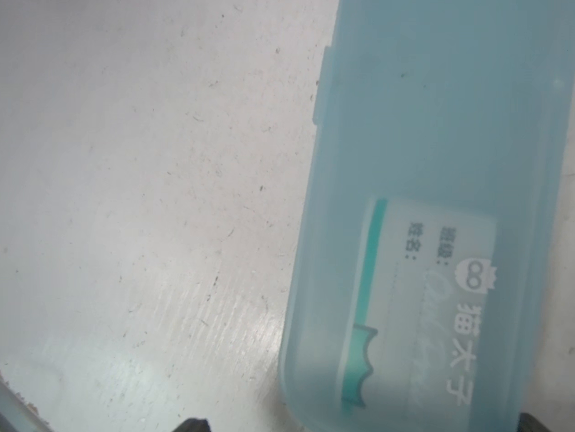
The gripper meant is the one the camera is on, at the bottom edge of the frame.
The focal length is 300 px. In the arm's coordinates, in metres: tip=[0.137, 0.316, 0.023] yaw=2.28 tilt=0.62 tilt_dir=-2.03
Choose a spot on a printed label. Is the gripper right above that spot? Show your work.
Printed label: at (425, 298)
Spot straight below the gripper: (352, 410)
Gap right in the image ≈ 0.025 m
Gap up in the image ≈ 0.037 m
Image right, in the arm's axes = (cos(yaw), sin(yaw)) = (cos(2.28), sin(2.28)) = (-0.651, 0.759)
Image up, in the arm's axes = (-sin(yaw), cos(yaw)) = (-0.759, -0.651)
Move = gap right * image right + gap up * image up = 0.025 * (-0.651, 0.759) + 0.037 * (-0.759, -0.651) = (-0.044, -0.005) m
Goal = tip + move = (0.137, 0.316) + (-0.044, -0.005) = (0.093, 0.311) m
Distance to move = sqrt((-0.044)^2 + (-0.005)^2) = 0.044 m
Lined up (within 0.02 m)? 0.044 >= 0.02, so no
